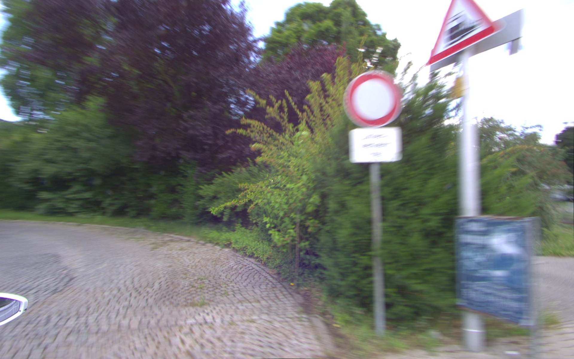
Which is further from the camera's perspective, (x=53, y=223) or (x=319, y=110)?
(x=53, y=223)

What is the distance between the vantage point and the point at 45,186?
15.8 meters

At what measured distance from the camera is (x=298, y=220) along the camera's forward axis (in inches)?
192

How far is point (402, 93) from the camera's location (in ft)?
10.3

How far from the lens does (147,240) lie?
9169mm

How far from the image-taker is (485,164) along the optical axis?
11.4 feet

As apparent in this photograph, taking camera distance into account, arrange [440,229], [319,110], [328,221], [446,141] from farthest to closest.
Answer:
[319,110] → [328,221] → [446,141] → [440,229]

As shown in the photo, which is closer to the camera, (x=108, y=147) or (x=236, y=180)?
(x=236, y=180)

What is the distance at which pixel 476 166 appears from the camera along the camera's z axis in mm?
2900

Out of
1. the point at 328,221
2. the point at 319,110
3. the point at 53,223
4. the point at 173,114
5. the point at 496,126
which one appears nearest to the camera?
the point at 328,221

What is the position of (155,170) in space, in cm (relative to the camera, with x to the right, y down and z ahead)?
(-592, -61, 1320)

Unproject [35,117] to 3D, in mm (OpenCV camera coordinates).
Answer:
(-22028, -5657, 25624)

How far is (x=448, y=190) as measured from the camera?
3323 millimetres

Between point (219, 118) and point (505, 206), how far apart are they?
34.4 feet

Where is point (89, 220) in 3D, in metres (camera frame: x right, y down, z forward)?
(-8.97, 1.56, 13.34)

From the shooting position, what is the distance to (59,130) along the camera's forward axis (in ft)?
51.4

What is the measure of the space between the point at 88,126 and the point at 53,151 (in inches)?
124

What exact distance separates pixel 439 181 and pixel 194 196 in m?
9.41

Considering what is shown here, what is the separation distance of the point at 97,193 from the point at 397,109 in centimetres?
1576

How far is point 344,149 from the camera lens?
358cm

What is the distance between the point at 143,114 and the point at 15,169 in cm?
1050

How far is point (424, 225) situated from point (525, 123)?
8411mm
